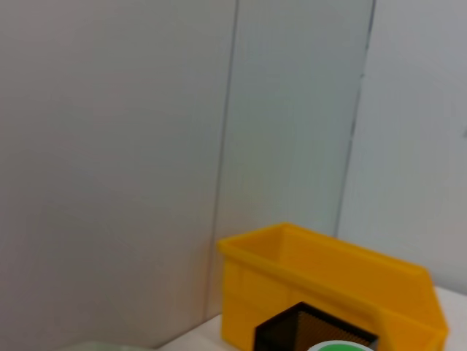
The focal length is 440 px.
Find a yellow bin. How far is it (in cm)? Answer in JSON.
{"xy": [321, 289], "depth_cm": 41.1}
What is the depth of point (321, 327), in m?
0.38
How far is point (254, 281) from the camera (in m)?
0.46
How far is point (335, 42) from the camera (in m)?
0.69
